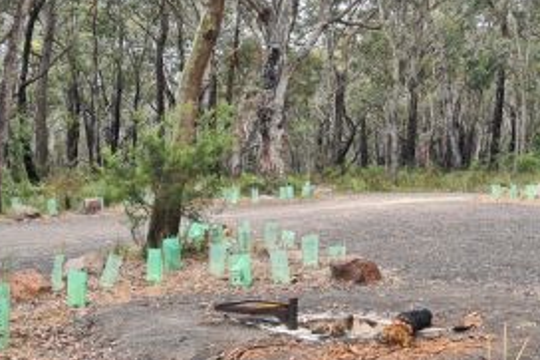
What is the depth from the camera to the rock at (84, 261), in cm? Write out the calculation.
Opposite edges: (65, 261), (103, 264)
Physical size across the line of sight ≈ 36.3 cm
Size in the image = √((103 − 65)² + (264 − 261)²) = 38 px
Focal length ≈ 830 px
Distance from the camera = focal length × physical size / size in the image = 830 × 36.3 / 38 = 792.9 cm
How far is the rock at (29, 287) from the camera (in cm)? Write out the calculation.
Opposite edges: (8, 285), (51, 285)
Physical size across the line of sight ≈ 33.9 cm
Size in the image = 51 − 8 = 43 px
Distance from the camera = focal length × physical size / size in the image = 830 × 33.9 / 43 = 654.3 cm
